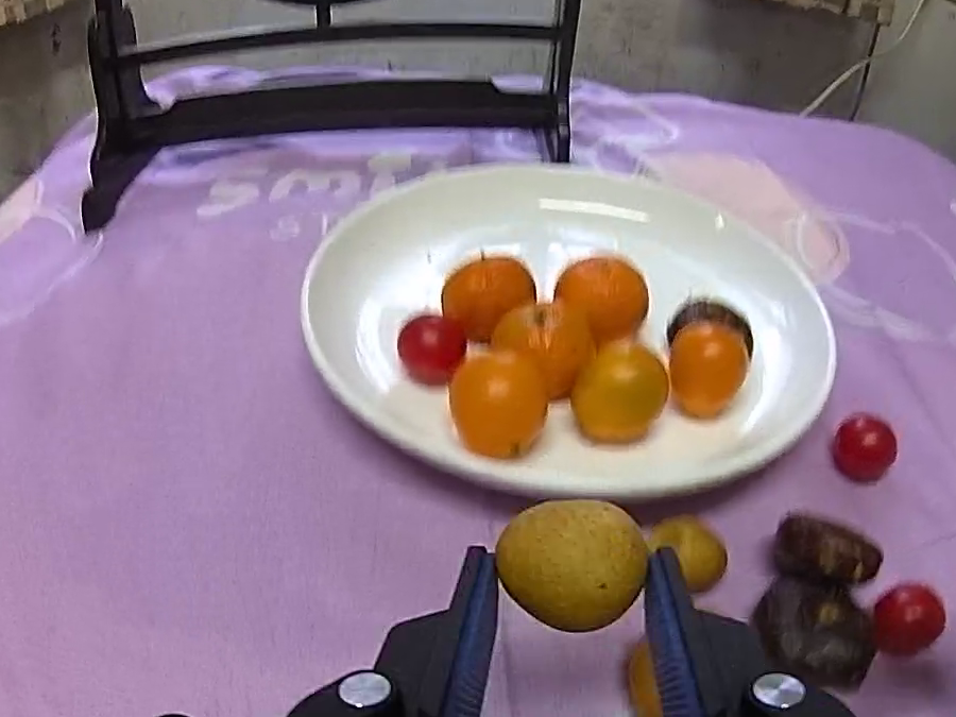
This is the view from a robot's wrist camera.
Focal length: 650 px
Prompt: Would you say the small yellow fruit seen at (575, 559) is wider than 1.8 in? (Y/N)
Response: N

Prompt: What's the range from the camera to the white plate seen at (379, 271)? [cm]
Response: Roughly 32.7 cm

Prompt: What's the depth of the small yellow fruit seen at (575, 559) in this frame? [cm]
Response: Roughly 11.0 cm

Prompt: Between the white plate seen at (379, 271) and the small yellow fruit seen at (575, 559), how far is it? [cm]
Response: Roughly 25.7 cm

